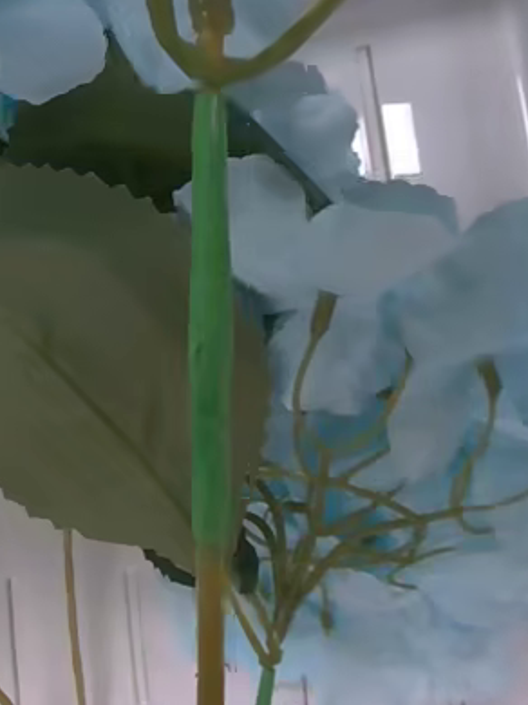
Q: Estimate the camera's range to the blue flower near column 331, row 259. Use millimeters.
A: I'd estimate 133 millimeters.
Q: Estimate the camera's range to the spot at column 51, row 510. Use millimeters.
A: I'd estimate 171 millimeters.
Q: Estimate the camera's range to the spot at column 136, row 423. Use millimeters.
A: I'd estimate 154 millimeters.
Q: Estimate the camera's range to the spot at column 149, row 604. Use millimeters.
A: I'd estimate 251 millimeters.
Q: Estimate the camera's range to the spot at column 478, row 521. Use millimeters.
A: I'd estimate 170 millimeters.
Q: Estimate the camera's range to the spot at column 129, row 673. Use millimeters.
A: I'd estimate 248 millimeters.
